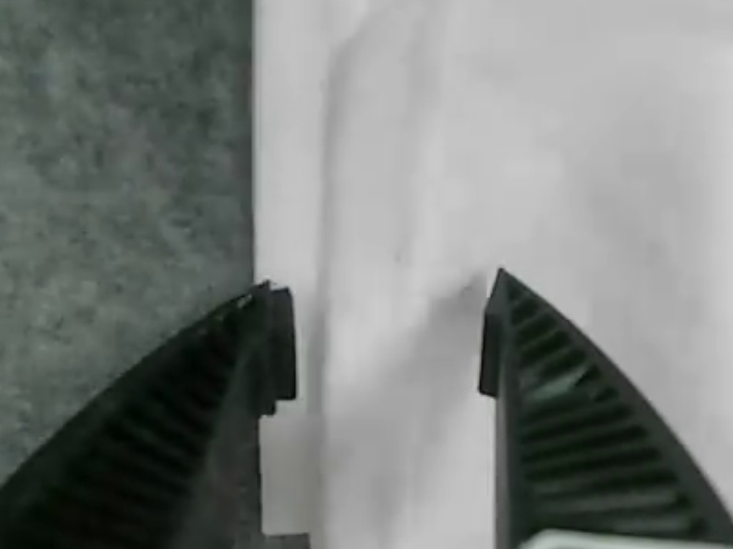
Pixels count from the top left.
Question: How far off is the white shirt at 575,65 from whoever took this picture?
Answer: It's 4.8 inches away.

Question: Checking: how far is the spot at 469,281 from my camera right now?
Answer: Estimated at 5.2 inches.

Question: How far does the camera sit from the spot at 76,344?
Answer: Somewhere near 4.9 inches.

Question: Find the depth of the spot at 142,263.
Answer: Estimated at 4.8 inches.

Question: How far away does the spot at 349,103 sit from the point where this was shot?
Answer: About 4.7 inches from the camera.

Question: Compute the depth of the spot at 553,368 in camera coordinates.
Answer: Looks like 4.3 inches.

Question: what is distance of the spot at 258,474 to the camera
Answer: Its depth is about 5.6 inches.

Question: What distance is the spot at 57,79 from the camera at?
Answer: Estimated at 4.3 inches.

